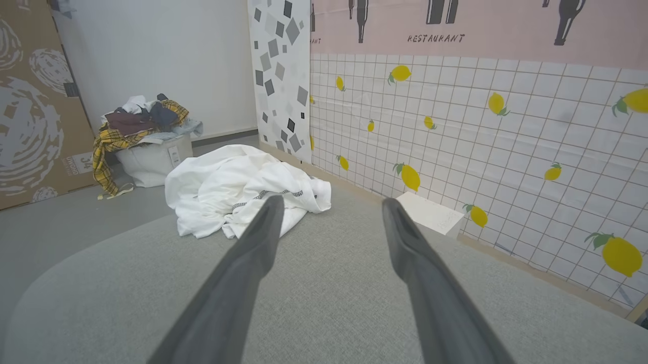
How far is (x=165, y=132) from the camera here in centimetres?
122.5

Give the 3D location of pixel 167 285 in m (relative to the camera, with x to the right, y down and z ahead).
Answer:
(-0.190, 0.126, 0.295)

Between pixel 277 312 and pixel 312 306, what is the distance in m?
0.037

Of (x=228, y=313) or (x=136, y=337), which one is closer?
(x=228, y=313)

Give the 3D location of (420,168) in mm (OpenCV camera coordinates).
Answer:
(340, -45, 899)

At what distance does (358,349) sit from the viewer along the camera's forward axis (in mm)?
226

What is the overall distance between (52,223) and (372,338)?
1.461 m

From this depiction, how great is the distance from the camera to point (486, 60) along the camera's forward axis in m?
0.663

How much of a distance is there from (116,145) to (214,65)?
2.890ft

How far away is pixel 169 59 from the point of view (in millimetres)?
1525

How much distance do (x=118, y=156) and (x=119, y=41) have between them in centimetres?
68.8

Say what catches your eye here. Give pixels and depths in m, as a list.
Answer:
- garment [238,189]: 0.429 m
- lemon-patterned tiled screen [481,126]: 0.719 m

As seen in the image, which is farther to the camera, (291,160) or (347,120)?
(291,160)

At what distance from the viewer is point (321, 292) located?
0.281m

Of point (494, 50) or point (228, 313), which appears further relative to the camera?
point (494, 50)

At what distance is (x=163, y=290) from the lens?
288 mm

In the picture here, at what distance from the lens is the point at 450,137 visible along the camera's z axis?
0.790 m

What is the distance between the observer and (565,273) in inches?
26.24
